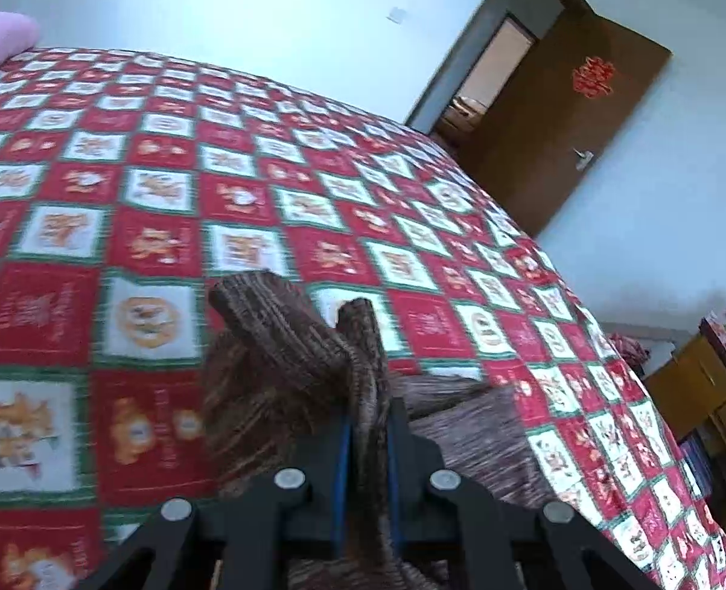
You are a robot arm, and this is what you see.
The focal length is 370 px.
**Farther one, the point at (311, 448) or the point at (594, 90)?
a: the point at (311, 448) b: the point at (594, 90)**
b

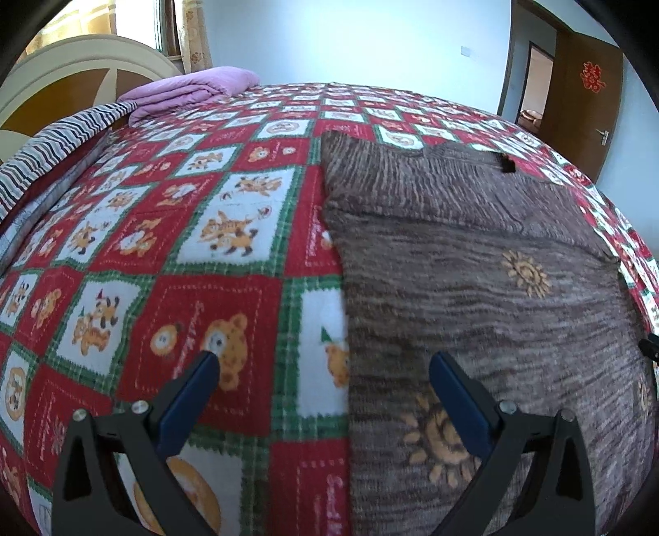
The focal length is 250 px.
**Farther one, the point at (310, 467) or the point at (380, 212)?
a: the point at (310, 467) b: the point at (380, 212)**
b

